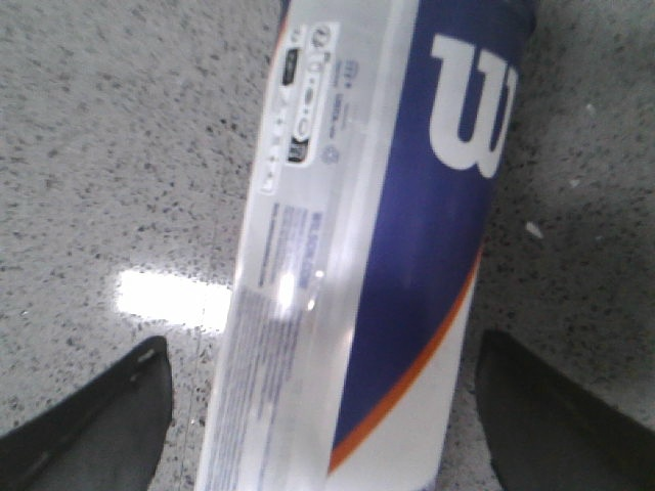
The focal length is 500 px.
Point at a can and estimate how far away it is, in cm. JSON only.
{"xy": [390, 92], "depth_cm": 11.7}
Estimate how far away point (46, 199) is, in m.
0.214
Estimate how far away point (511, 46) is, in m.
0.129
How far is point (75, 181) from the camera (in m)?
0.212
